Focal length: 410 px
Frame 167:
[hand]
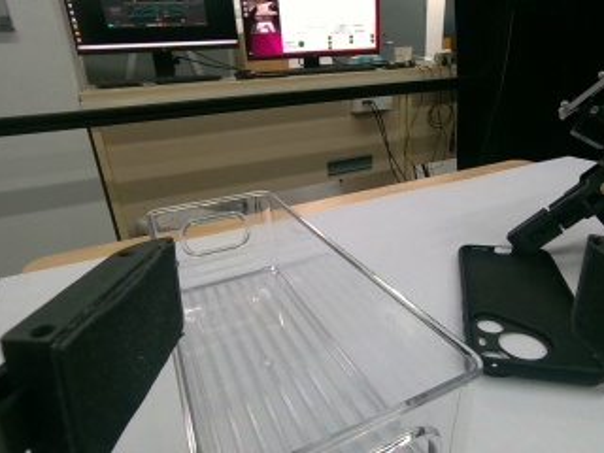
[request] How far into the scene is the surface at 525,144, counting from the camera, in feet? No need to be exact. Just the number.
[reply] 5
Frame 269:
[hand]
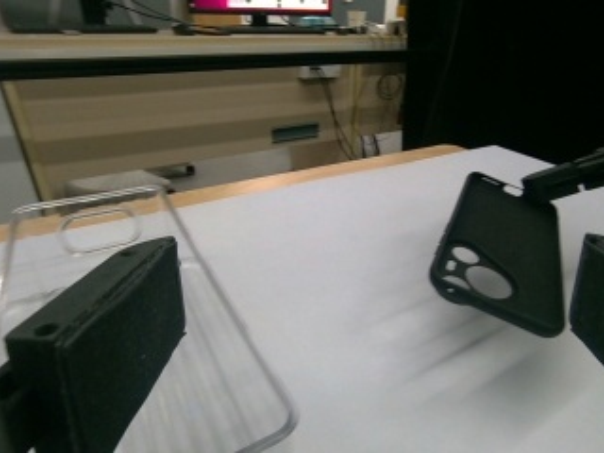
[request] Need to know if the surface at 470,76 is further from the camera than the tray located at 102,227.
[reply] Yes
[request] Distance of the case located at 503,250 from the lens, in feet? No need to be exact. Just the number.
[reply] 1
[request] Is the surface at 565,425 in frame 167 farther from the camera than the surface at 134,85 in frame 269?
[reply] No
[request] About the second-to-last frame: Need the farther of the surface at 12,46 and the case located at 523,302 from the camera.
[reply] surface at 12,46
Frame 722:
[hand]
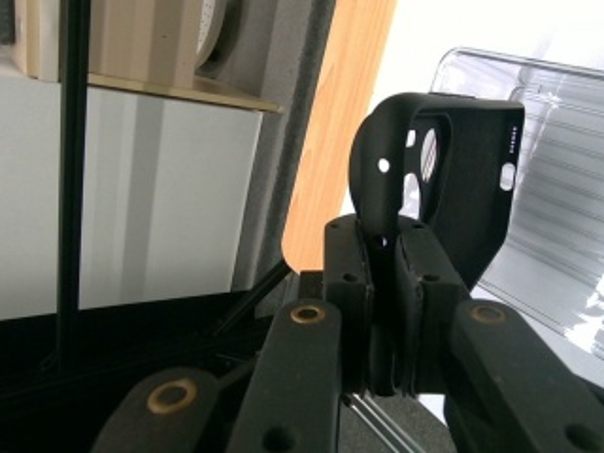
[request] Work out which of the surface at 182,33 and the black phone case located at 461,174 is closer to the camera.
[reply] black phone case located at 461,174
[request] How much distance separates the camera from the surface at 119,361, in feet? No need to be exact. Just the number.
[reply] 4
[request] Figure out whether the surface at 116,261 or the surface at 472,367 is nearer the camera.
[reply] surface at 472,367
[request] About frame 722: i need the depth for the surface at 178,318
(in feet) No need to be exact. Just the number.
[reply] 4
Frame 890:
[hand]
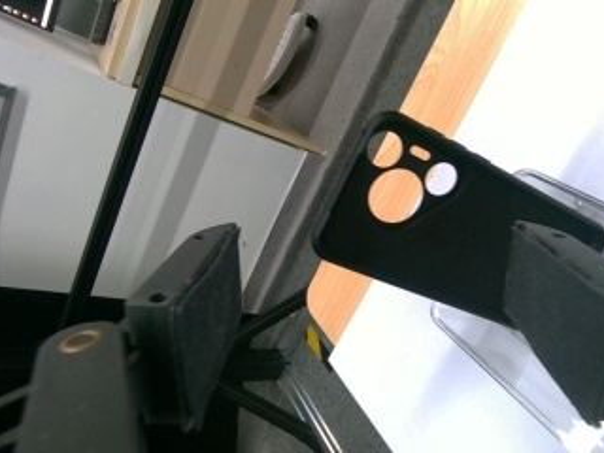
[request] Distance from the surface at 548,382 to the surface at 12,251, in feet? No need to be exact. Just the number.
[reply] 5
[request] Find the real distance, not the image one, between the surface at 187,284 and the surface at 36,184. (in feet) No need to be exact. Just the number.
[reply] 4
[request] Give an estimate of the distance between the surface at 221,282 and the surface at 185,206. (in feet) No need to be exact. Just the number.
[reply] 4
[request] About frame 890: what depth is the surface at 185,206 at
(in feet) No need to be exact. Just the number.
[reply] 5
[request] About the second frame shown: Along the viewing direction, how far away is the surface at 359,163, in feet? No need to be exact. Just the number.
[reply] 2
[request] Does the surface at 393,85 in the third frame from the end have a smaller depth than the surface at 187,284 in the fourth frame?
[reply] No
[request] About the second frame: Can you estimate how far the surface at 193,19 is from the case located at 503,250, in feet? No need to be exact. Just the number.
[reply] 6
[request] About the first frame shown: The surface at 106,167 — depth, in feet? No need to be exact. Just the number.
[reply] 4
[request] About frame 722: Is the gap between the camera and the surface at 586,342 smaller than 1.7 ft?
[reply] Yes
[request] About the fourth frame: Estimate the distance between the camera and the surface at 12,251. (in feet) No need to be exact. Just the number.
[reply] 4
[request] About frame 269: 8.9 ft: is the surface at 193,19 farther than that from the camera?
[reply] No
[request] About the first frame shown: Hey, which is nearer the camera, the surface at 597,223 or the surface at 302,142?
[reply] surface at 597,223
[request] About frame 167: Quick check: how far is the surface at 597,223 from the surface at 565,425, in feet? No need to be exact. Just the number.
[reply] 1
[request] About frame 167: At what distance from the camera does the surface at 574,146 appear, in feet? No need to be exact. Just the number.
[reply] 4
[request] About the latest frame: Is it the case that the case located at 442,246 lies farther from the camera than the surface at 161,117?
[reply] No
